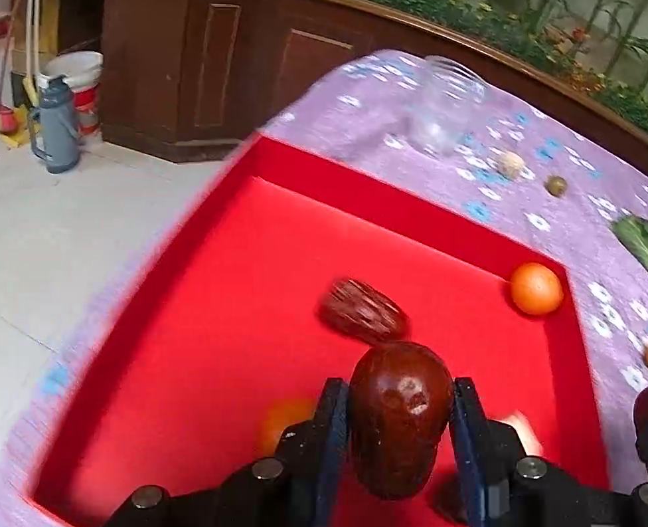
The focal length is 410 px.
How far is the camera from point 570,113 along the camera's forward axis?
1115 mm

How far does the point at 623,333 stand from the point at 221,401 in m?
0.307

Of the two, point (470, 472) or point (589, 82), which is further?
point (589, 82)

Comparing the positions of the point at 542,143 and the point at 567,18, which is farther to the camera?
the point at 567,18

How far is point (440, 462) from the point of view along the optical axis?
166mm

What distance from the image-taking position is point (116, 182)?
1.377 metres

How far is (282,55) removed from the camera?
1.297m

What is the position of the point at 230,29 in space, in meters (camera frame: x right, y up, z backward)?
(-0.359, 0.803, -1.231)

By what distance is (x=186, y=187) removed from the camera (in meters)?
1.431

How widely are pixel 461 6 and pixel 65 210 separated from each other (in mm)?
1494

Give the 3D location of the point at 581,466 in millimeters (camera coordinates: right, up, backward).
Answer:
(129, -106, -161)

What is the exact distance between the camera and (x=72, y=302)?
101.4 cm

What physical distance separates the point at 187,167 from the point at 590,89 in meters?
1.507

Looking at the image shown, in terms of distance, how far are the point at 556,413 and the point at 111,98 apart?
1.747 meters

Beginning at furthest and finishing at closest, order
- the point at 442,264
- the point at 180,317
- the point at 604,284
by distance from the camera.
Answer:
the point at 604,284 > the point at 442,264 > the point at 180,317

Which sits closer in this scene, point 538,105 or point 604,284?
point 604,284

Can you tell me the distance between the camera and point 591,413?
0.566 ft

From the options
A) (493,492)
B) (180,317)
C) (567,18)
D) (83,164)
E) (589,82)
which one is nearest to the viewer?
(493,492)

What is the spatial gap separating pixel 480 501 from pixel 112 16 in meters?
1.686

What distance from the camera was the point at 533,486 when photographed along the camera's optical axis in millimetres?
62

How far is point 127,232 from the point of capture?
1.232m

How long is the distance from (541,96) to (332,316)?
1289 mm

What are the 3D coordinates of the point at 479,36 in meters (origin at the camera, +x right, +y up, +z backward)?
(0.472, 0.752, -1.116)
